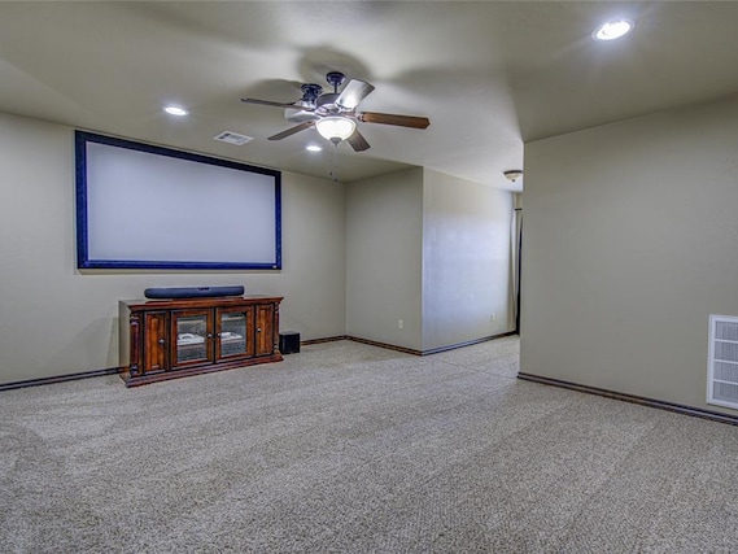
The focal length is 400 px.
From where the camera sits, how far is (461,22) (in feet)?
7.11

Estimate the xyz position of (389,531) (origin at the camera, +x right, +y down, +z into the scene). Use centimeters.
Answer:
(9, 114, 181)

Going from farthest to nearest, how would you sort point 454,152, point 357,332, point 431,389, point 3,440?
1. point 357,332
2. point 454,152
3. point 431,389
4. point 3,440

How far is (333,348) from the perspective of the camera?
5709 mm

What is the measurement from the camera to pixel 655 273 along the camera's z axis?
3.42 meters

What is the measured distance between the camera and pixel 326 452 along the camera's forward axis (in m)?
2.57

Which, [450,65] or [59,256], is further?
[59,256]

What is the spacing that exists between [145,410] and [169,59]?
2613mm

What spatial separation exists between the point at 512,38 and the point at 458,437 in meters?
2.52

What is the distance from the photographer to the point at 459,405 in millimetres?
3427

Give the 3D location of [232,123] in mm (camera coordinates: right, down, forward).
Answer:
(-1287, -1449, 3847)

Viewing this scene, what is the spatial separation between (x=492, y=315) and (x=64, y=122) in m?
5.94

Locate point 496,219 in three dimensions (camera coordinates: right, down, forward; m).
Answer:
(2.07, -0.93, 6.55)

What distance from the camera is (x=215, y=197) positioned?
5023 millimetres

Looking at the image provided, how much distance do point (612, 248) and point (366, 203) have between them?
3433mm

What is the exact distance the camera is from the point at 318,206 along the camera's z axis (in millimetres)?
6115

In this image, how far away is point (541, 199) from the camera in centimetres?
415

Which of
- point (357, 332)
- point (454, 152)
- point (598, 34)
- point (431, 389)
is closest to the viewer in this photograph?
point (598, 34)

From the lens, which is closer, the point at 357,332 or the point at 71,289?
the point at 71,289

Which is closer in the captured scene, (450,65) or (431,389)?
(450,65)

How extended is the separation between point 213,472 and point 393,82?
2.77 metres

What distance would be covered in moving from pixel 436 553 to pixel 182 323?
3482 mm

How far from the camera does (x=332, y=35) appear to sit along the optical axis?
2.31 metres
